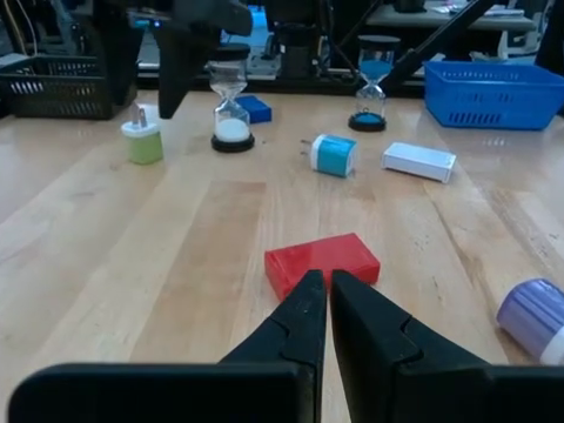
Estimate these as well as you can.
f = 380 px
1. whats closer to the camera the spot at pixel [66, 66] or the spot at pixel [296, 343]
The spot at pixel [296, 343]
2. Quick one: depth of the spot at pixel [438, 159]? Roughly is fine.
34 cm
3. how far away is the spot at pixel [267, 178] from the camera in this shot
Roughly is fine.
35 cm
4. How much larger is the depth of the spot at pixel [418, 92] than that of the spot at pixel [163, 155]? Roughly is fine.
17 cm
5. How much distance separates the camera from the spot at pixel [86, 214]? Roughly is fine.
29 cm
